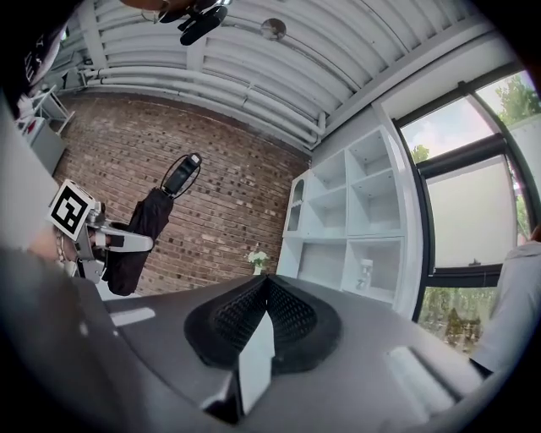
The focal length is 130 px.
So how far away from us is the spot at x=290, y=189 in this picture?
Approx. 1.47 metres

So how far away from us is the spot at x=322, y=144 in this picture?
Approx. 1.54 metres

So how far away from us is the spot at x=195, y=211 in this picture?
Approx. 1.04 metres

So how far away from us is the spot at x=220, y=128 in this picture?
Approx. 1.24 metres

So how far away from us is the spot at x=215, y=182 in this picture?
Approx. 1.15 metres

